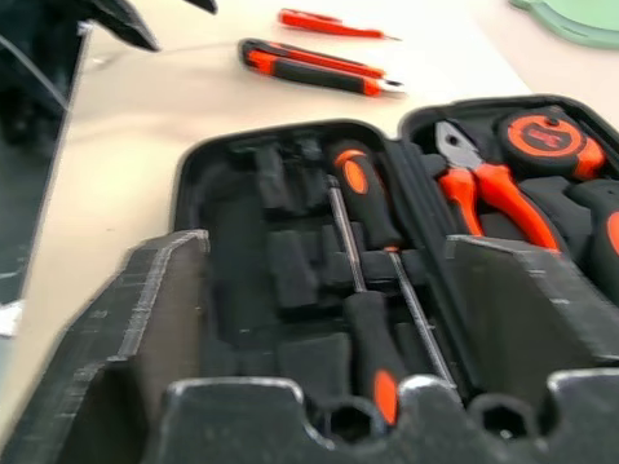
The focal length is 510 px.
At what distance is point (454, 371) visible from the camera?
242mm

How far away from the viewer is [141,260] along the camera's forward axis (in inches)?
3.23

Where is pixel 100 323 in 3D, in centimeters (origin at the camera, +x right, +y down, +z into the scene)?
(-2.9, 1.3, 7.1)

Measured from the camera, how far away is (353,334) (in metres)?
0.251

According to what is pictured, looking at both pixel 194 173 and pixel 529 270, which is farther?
pixel 194 173

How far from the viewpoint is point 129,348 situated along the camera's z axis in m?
0.069

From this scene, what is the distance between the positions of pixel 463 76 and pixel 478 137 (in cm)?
12.6

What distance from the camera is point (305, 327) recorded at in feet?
0.889

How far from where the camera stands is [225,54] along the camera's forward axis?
48.9cm

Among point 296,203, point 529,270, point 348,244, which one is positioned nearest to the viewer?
point 529,270

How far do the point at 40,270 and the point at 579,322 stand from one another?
319 mm

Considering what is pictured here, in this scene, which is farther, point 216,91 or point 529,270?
point 216,91

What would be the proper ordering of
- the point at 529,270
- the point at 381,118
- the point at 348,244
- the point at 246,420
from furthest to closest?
the point at 381,118, the point at 348,244, the point at 529,270, the point at 246,420

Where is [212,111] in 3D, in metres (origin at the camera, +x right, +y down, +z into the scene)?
(-0.080, -0.099, 0.423)

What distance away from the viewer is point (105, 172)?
0.375 m

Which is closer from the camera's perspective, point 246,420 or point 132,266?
point 246,420

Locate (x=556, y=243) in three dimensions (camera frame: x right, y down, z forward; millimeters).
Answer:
(134, 6, 281)

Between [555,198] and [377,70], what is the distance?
0.199m

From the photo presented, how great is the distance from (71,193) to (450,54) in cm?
35.1

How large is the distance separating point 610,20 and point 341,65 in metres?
0.282

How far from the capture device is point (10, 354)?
10.83 inches

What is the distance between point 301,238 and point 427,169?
3.53 inches

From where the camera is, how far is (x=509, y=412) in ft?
0.192
